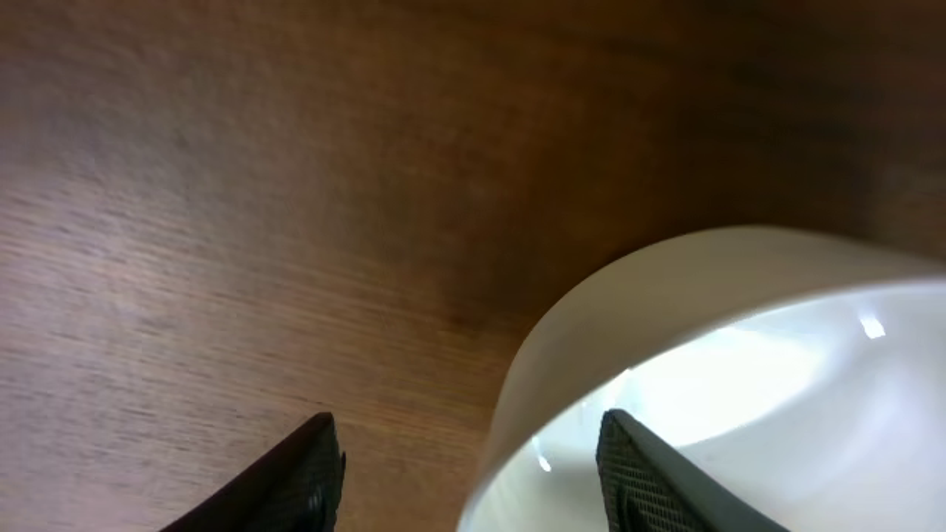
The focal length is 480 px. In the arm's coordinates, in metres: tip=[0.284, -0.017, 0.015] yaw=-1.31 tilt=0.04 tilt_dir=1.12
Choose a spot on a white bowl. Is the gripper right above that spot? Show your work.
White bowl: at (832, 339)
Spot straight below the gripper: (474, 355)
Gap right in the picture ≈ 0.086 m
Gap up in the picture ≈ 0.008 m
Picture right, in the arm's axes = (cos(yaw), sin(yaw)) = (cos(-1.31), sin(-1.31)) = (0.258, -0.966)
Picture up, in the arm's axes = (-sin(yaw), cos(yaw)) = (0.966, 0.258)
Move = gap right × picture right + gap up × picture up = 0.086 × (0.258, -0.966) + 0.008 × (0.966, 0.258) = (0.030, -0.081) m
Target = tip + move = (0.284, -0.017) + (0.030, -0.081) = (0.314, -0.098) m
Distance to move = √(0.030² + (-0.081)²) = 0.086 m
Lined up (within 0.02 m)? 0.086 ≥ 0.02, so no
